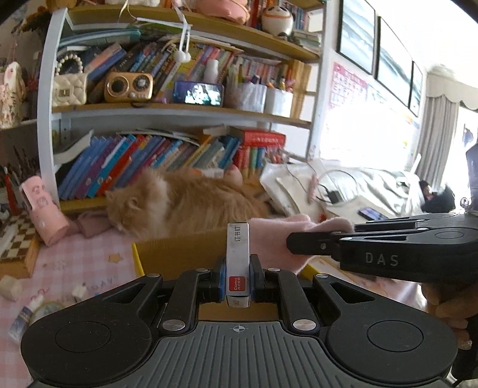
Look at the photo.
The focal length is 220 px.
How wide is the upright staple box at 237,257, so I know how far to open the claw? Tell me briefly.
The estimated width of the upright staple box at 237,257 is 1.4 cm.
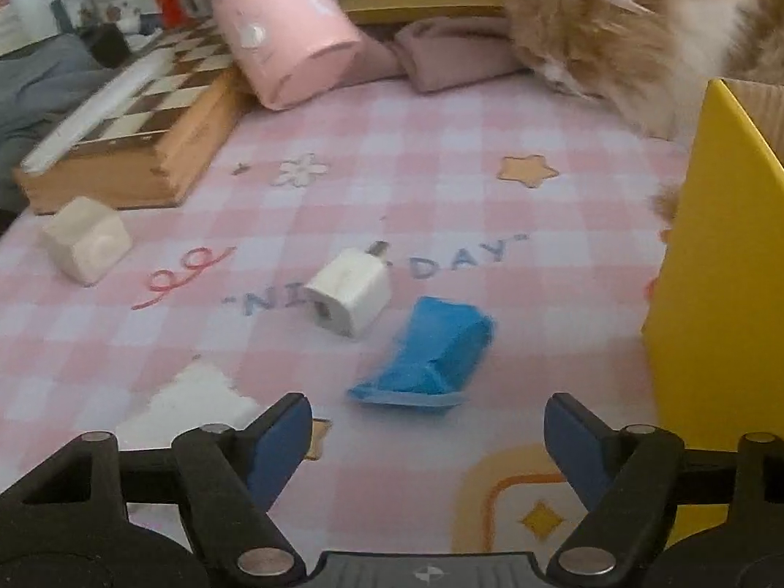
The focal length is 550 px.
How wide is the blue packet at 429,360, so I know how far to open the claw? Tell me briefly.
The estimated width of the blue packet at 429,360 is 3.3 cm.
